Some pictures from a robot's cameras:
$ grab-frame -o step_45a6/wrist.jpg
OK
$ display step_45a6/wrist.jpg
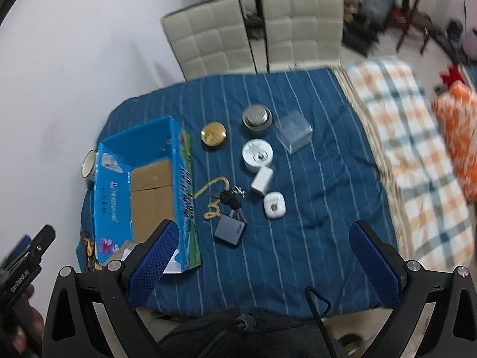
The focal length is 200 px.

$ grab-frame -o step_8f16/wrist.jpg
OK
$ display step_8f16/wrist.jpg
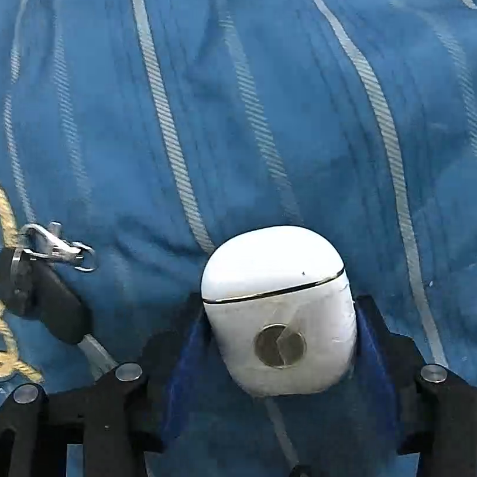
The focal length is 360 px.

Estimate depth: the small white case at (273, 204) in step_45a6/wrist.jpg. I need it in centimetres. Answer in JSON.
{"answer_cm": 44.5}
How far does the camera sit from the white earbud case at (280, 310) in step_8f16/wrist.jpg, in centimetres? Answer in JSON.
{"answer_cm": 10.1}
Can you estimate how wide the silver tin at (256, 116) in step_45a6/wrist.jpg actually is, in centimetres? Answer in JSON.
{"answer_cm": 7.6}
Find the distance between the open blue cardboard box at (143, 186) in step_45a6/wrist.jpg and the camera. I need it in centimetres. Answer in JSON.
{"answer_cm": 50.3}
